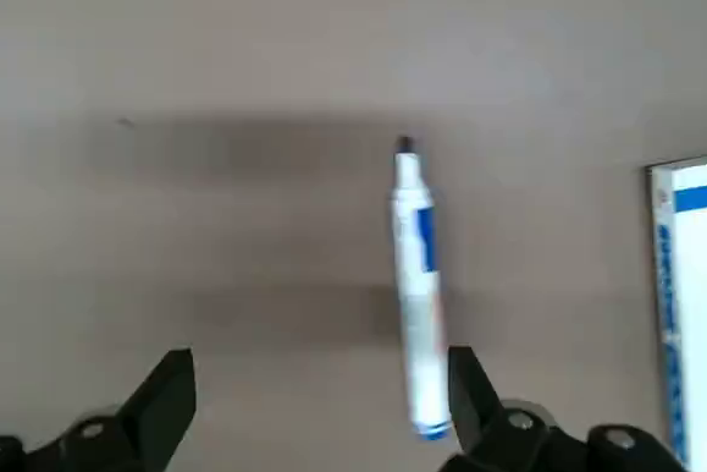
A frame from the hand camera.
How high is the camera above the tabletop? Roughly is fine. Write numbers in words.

two hundred nine millimetres

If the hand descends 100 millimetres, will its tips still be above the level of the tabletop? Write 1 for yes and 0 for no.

0

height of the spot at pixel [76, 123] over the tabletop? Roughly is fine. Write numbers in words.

zero millimetres

